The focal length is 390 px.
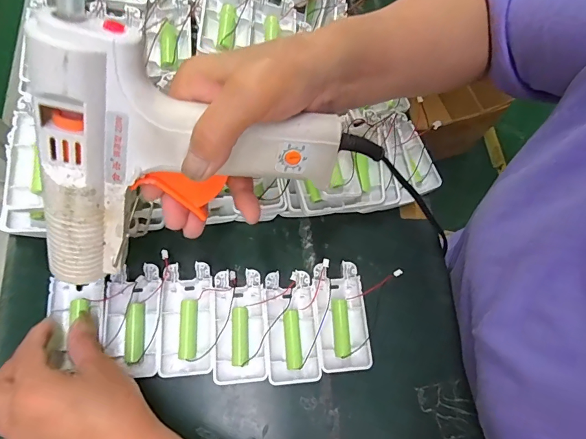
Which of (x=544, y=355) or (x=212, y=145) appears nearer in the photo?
(x=212, y=145)

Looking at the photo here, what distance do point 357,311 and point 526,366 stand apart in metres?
0.15

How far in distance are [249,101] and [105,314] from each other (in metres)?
0.24

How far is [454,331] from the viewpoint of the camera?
1.164 ft

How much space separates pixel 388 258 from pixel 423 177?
0.09m

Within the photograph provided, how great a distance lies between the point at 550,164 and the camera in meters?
0.24

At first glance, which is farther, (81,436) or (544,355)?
(81,436)

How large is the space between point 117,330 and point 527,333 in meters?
0.31

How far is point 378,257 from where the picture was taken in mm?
383

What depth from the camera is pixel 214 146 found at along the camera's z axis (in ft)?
0.65

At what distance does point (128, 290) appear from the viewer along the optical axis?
348mm

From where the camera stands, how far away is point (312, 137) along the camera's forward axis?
219 mm

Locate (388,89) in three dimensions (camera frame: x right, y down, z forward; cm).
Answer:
(6.9, -9.3, 27.9)

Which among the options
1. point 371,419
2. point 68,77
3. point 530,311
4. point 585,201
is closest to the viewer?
point 68,77

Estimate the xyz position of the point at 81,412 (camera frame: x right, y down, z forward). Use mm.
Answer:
(-134, 122, 252)

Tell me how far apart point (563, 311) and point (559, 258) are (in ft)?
0.10

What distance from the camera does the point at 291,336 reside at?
1.116 ft

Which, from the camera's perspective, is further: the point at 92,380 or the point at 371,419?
the point at 371,419

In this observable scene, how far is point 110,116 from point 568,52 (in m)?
0.27

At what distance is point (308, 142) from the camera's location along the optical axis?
0.22m

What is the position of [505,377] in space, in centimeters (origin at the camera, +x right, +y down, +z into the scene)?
(13.5, 10.0, 24.7)

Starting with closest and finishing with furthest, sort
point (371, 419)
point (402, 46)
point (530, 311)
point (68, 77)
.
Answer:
point (68, 77)
point (530, 311)
point (402, 46)
point (371, 419)

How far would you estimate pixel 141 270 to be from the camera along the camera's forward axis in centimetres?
35.3
